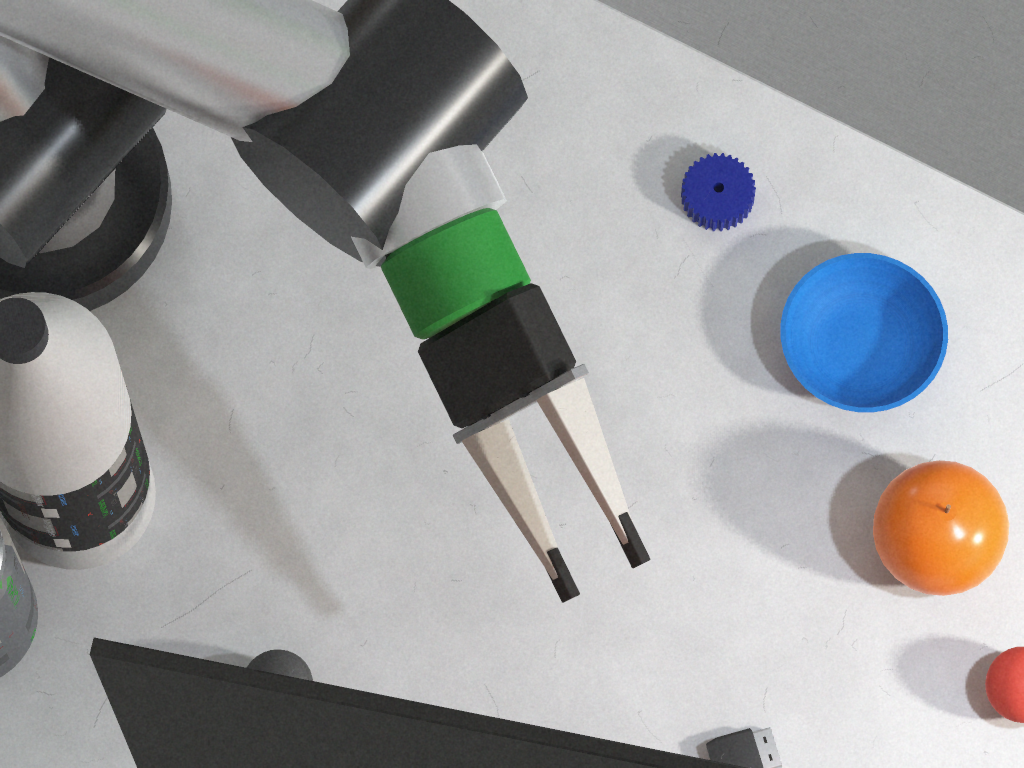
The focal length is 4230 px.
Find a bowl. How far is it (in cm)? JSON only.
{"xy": [864, 332], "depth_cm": 242.7}
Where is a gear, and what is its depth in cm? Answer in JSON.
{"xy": [713, 182], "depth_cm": 244.2}
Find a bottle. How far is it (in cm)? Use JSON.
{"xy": [68, 436], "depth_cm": 216.7}
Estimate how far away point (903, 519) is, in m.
2.333
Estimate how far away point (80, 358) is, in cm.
215.3
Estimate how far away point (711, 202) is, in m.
2.438
